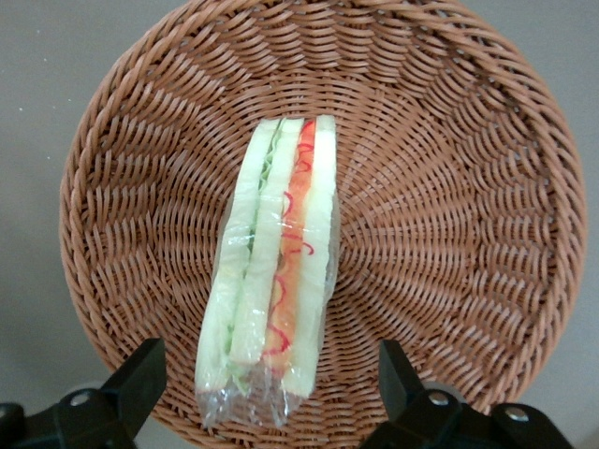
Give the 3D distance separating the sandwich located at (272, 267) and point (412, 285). 12.4 centimeters
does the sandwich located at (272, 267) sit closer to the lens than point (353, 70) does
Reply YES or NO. YES
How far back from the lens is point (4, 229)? 27.0 centimeters
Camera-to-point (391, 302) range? 24.8 centimeters
